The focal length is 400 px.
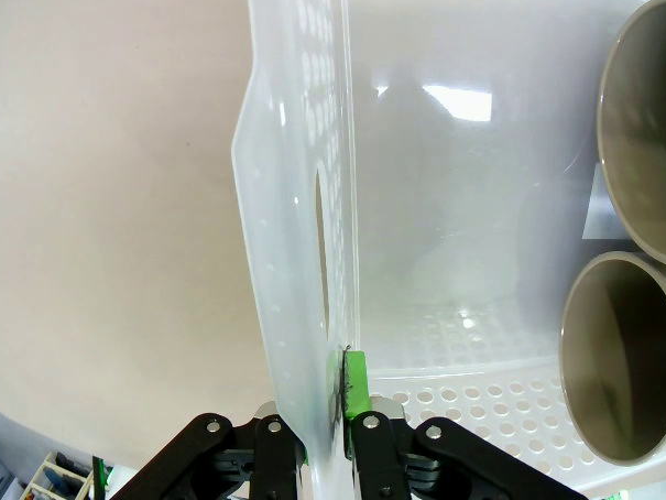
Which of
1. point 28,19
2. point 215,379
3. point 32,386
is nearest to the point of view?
point 28,19

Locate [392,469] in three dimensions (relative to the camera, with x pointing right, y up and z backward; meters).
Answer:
(0.014, -0.050, -0.081)

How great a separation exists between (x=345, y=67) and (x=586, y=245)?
142mm

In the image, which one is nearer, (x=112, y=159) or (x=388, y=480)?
(x=388, y=480)

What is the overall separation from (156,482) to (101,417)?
0.925 ft

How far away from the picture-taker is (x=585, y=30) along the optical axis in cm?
12.3

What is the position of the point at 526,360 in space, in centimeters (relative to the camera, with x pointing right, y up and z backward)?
(11.1, -6.3, -20.4)

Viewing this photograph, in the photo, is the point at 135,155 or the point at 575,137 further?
the point at 135,155

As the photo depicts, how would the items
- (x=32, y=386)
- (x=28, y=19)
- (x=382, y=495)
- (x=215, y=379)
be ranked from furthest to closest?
(x=32, y=386), (x=215, y=379), (x=28, y=19), (x=382, y=495)

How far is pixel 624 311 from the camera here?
0.172 metres

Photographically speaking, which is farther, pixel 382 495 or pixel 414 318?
pixel 414 318

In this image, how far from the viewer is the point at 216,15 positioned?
14.0 centimetres

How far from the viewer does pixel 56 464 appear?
2.322 m

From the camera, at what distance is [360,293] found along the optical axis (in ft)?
0.641

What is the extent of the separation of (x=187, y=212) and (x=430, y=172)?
11.4 centimetres

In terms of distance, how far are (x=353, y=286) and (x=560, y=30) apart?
151 millimetres

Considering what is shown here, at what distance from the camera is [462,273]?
18.6 centimetres

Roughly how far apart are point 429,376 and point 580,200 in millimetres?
123

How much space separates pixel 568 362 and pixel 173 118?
22.8 cm

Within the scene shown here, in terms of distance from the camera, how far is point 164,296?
0.692ft

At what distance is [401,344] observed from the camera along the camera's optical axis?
0.207 metres

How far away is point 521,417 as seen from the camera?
0.616 ft

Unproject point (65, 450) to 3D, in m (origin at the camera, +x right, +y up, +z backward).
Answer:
(-1.945, -1.457, -2.173)
